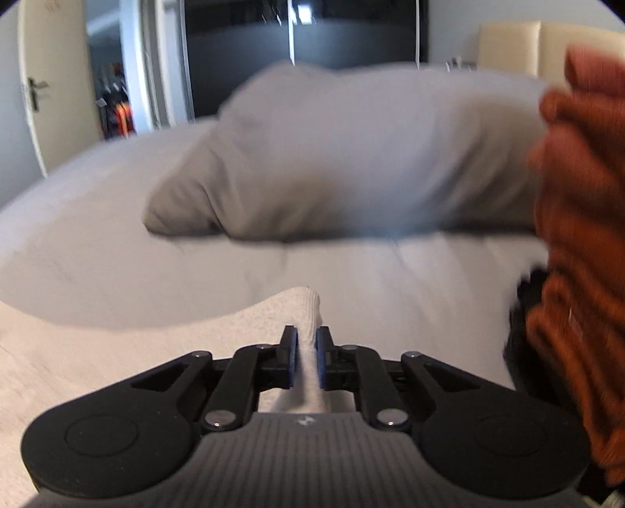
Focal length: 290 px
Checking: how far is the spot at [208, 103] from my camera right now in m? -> About 1.83 metres.
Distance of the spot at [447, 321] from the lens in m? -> About 0.24 metres.
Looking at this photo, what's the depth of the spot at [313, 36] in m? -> About 1.54 metres.
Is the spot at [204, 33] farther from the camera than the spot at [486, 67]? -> Yep.
